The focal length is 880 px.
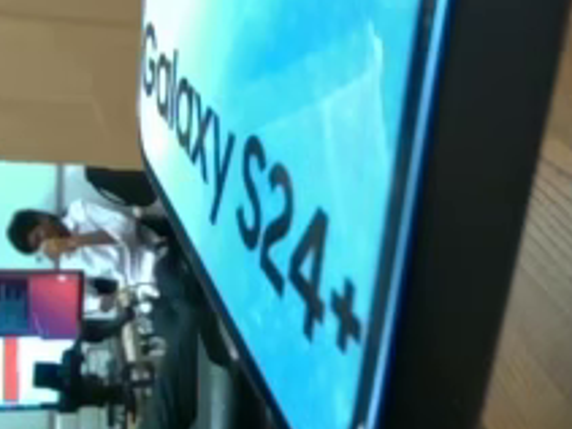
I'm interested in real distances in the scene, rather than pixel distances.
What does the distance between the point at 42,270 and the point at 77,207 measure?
0.300m

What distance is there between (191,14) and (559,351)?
1.481 ft

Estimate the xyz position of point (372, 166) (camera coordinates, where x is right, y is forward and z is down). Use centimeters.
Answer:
(0.5, 4.9, -0.3)

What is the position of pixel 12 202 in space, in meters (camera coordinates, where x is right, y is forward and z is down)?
(-1.195, 3.797, -0.055)

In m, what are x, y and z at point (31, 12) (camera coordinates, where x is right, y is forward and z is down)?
(-0.257, 0.873, -0.204)

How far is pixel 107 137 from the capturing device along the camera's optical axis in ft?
3.039

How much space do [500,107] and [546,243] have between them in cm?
48.7

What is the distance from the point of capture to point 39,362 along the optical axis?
372.9 cm

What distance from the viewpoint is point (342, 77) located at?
0.174ft

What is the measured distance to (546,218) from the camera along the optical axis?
512 mm

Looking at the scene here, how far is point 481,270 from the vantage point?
47 mm

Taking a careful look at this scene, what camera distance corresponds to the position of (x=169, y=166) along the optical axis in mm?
94

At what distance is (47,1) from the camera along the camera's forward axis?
0.872m

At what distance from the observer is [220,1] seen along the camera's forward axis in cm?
7.7

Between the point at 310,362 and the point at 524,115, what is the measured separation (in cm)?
2.1

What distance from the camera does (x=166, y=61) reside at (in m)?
0.096
